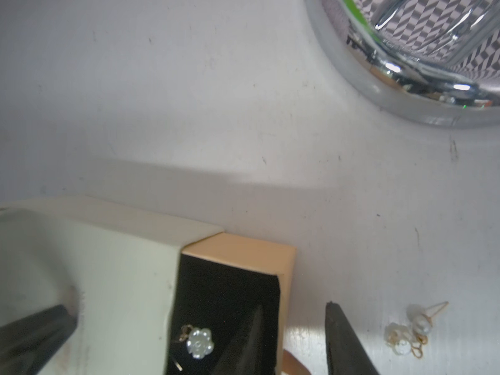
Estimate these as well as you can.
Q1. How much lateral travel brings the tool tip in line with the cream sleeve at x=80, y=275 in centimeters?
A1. 8.5 to the left

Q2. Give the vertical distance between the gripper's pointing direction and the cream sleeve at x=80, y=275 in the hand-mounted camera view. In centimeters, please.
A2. 2.0 up

